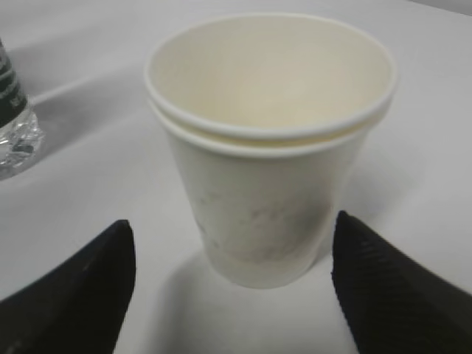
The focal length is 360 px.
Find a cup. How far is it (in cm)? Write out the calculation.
Pixel: (268, 101)
Edges: (245, 15), (330, 235)
Apparent size = sqrt((330 - 245)^2 + (235 - 15)^2) = 236 px
Actual size ≈ 10.4 cm
Distance = focal length * actual size / apparent size = 360 * 10.4 / 236 = 15.9 cm
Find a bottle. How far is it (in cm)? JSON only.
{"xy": [22, 136], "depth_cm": 20.1}
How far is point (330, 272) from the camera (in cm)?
15.6
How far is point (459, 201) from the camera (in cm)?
18.1
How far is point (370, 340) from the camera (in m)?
0.095
